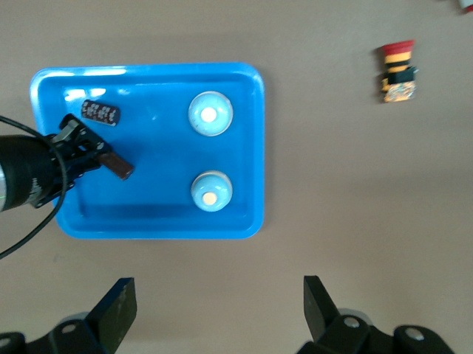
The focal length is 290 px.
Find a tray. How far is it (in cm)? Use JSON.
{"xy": [150, 206], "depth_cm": 47.4}
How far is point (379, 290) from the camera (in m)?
0.506
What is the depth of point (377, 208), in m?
0.464
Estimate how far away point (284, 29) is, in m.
0.398
